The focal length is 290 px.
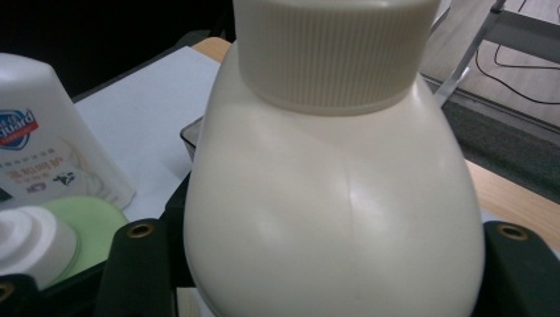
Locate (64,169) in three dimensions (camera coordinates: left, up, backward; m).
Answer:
(0.208, -0.011, -0.275)

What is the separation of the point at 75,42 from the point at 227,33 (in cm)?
71.9

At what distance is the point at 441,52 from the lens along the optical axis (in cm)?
172.9

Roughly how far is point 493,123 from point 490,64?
0.530 m

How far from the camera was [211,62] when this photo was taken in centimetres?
55.9

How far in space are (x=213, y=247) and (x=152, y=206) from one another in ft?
1.110

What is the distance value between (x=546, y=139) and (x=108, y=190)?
5.661 feet

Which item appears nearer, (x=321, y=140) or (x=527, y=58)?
(x=321, y=140)

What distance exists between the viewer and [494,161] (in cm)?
122.3

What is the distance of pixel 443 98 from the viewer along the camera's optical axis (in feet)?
4.651

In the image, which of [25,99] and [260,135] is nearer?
[260,135]

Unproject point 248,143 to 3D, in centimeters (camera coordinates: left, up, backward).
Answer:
(0.8, 0.4, -7.1)

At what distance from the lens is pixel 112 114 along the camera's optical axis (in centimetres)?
46.6

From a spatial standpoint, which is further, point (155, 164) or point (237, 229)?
point (155, 164)

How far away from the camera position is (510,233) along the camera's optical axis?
0.075 meters

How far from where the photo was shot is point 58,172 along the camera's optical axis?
274 mm

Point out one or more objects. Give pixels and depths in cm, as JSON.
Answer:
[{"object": "cream bottle", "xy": [330, 218], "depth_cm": 5.8}, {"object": "white bottle", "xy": [46, 152], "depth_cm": 25.4}]

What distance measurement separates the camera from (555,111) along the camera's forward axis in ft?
4.666
